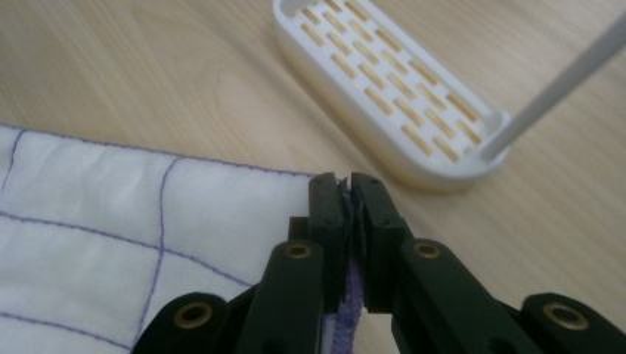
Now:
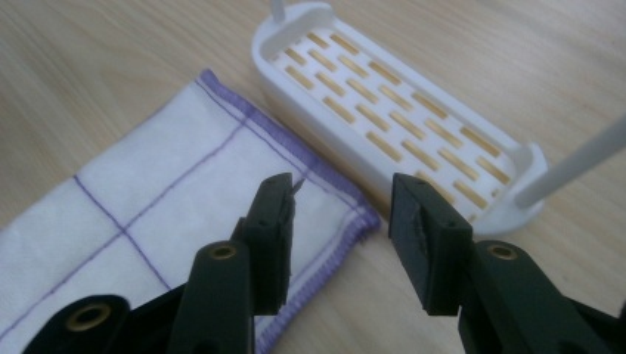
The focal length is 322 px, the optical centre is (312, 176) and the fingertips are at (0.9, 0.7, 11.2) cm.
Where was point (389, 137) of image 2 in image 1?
[383, 95]
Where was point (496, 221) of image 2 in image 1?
[463, 172]
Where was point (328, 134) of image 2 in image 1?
[331, 83]
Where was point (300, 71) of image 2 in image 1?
[313, 29]
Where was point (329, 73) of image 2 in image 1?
[339, 34]
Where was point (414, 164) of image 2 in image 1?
[402, 119]
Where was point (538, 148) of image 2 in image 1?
[507, 115]
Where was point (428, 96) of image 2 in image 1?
[423, 65]
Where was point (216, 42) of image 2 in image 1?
out of view
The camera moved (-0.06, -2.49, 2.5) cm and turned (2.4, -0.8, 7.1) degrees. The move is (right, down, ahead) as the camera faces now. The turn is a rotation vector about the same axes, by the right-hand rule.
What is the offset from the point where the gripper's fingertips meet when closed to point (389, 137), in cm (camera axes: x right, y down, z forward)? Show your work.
In image 1: (383, 95)
Lens distortion: small
With the camera's turn undone = (383, 95) rotated by (-2.4, 0.8, -7.1) degrees = (377, 101)
Shift in y = 101 - 137 = -36 px
Pixels from centre = 101 - 176 = -75 px
Depth = (focal length · move down - pixels from centre · move ahead) / shift = (322 · (-2.49) - (-75) · 2.5) / (-36) = (-801.78 - (-187.5)) / (-36) = -614.28 / (-36) = 17.1 cm
Right of the camera = (x - centre x) · depth / focal length = (389 - 312) · 17.1 / 322 = 4.1 cm
Down from the camera = (y - centre y) · depth / focal length = (137 - 176) · 17.1 / 322 = -2.1 cm
Offset = (right, down, depth) - fingertips = (4.1, -2.1, 17.1) - (0.9, 0.7, 11.2) = (3.2, -2.8, 5.9) cm
Between the fingers? no
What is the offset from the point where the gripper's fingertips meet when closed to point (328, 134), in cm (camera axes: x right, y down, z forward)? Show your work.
In image 1: (331, 83)
Lens distortion: small
With the camera's turn undone = (331, 83) rotated by (-2.4, 0.8, -7.1) degrees = (325, 95)
Shift in y = 95 - 134 = -39 px
Pixels from centre = 95 - 176 = -81 px
Depth = (focal length · move down - pixels from centre · move ahead) / shift = (322 · (-2.49) - (-81) · 2.5) / (-39) = (-801.78 - (-202.5)) / (-39) = -599.28 / (-39) = 15.4 cm
Right of the camera = (x - centre x) · depth / focal length = (328 - 312) · 15.4 / 322 = 0.8 cm
Down from the camera = (y - centre y) · depth / focal length = (134 - 176) · 15.4 / 322 = -2.0 cm
Offset = (right, down, depth) - fingertips = (0.8, -2.0, 15.4) - (0.9, 0.7, 11.2) = (-0.1, -2.7, 4.2) cm
Between the fingers? no
